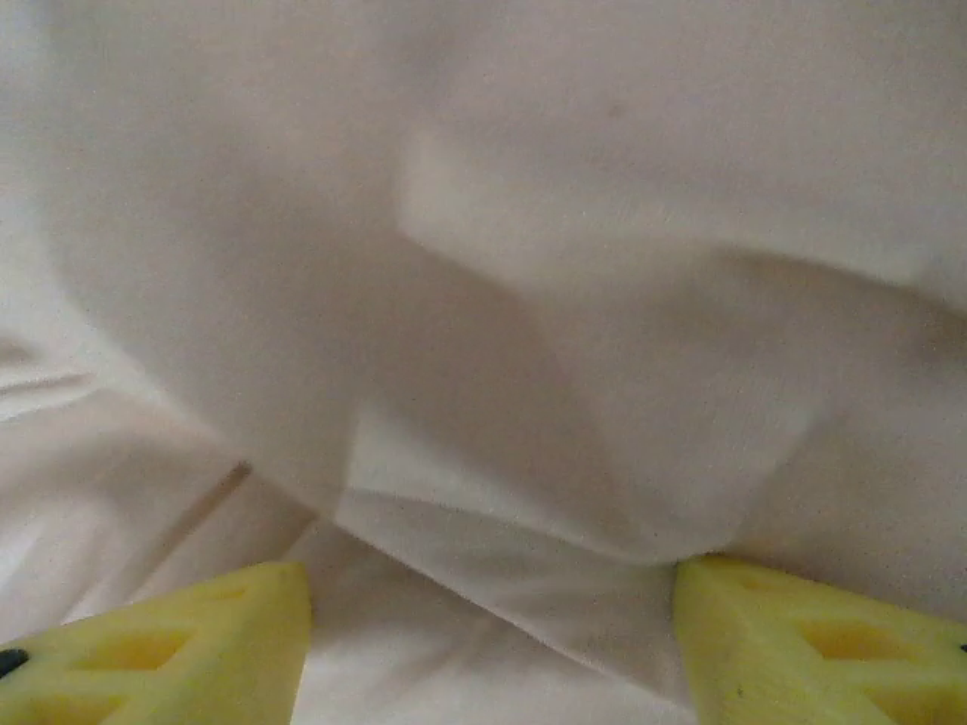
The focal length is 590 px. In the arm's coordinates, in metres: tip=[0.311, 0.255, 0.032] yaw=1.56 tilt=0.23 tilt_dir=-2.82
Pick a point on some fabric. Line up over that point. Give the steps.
Fabric: pixel (313, 260)
Where the gripper would land: (492, 586)
Error right in the image ≈ -0.026 m
Error up in the image ≈ 0.052 m
Image right, in the arm's axes = (cos(yaw), sin(yaw)) = (cos(1.56), sin(1.56)) = (0.011, 1.000)
Image up, in the arm's axes = (-sin(yaw), cos(yaw)) = (-1.000, 0.011)
Move = error right * image right + error up * image up = -0.026 * (0.011, 1.000) + 0.052 * (-1.000, 0.011) = (-0.052, -0.025) m
Target = tip + move = (0.311, 0.255) + (-0.052, -0.025) = (0.259, 0.230) m
Length of the move = sqrt((-0.052)^2 + (-0.025)^2) = 0.058 m
Lined up before the move (within 0.02 m)? 0.058 >= 0.02, so no
